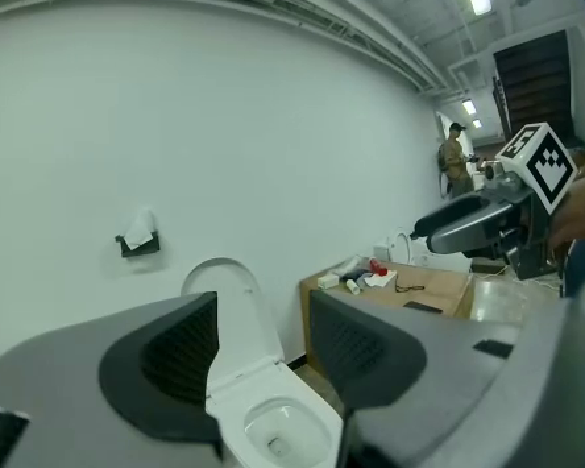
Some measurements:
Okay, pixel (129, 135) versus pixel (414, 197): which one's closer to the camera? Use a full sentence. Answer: Depth-wise, of pixel (129, 135) and pixel (414, 197), the nearer is pixel (129, 135).
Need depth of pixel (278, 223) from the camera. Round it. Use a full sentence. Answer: Judging by eye, pixel (278, 223) is 116cm from the camera.
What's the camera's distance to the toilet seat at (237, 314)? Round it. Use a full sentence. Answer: Measured from the camera, the toilet seat at (237, 314) is 83cm away.
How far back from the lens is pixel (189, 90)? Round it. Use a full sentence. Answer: The camera sees pixel (189, 90) at a depth of 77cm.
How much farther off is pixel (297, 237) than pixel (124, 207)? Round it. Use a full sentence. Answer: The depth gap between pixel (124, 207) and the farther pixel (297, 237) is 55cm.
